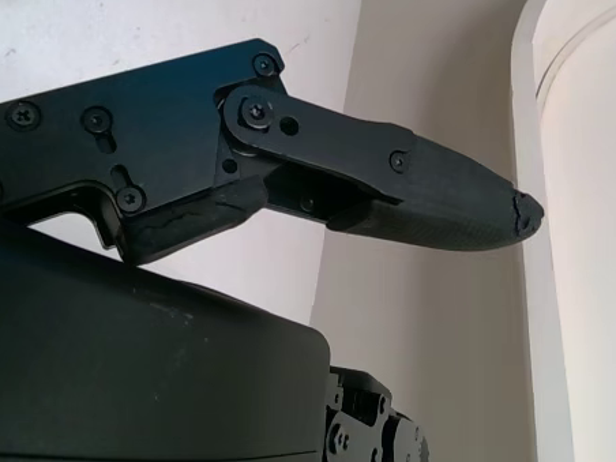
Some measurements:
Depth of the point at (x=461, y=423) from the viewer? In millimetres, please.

789

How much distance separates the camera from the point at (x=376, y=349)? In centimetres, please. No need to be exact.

86

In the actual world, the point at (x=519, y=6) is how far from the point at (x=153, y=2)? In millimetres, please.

972

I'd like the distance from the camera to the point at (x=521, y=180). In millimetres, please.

742

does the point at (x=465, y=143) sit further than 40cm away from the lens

Yes.

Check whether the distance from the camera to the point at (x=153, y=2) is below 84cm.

Yes.

